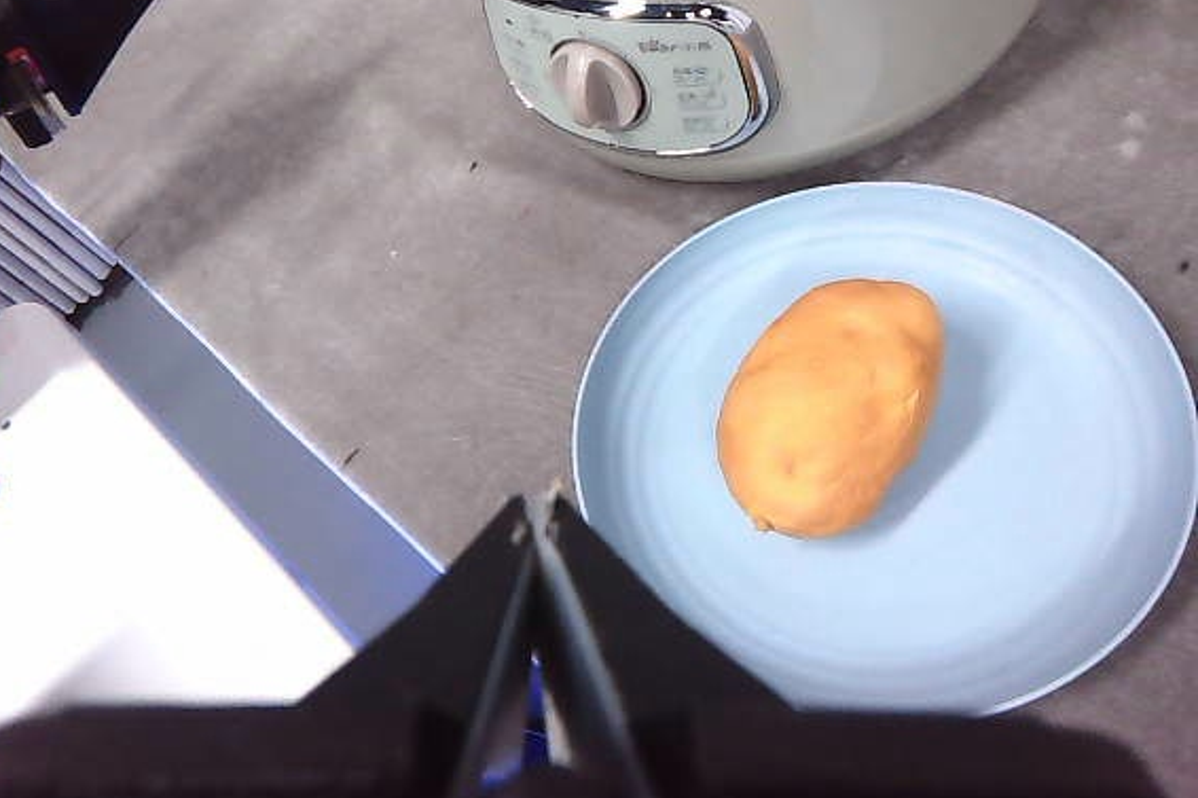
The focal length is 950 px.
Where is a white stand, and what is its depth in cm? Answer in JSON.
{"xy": [58, 553], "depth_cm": 43.9}
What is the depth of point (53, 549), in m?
0.44
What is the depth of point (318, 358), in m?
0.45
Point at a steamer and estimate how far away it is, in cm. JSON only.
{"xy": [860, 32], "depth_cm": 33.0}
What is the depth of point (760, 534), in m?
0.34
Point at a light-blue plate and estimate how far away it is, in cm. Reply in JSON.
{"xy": [1061, 553], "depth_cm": 30.3}
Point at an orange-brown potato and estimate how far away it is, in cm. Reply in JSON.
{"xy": [837, 405], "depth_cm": 29.4}
